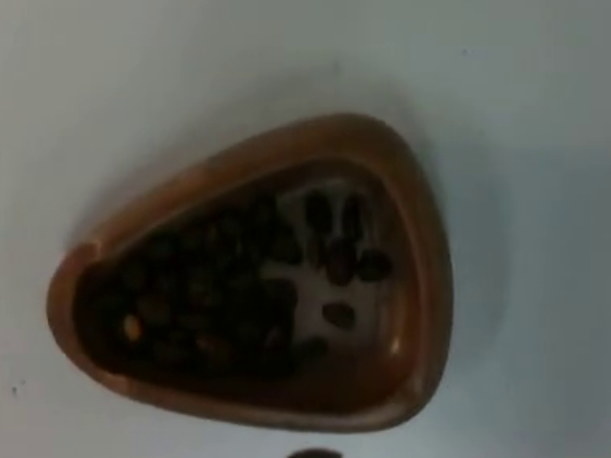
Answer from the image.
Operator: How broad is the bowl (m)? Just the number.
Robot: 0.094
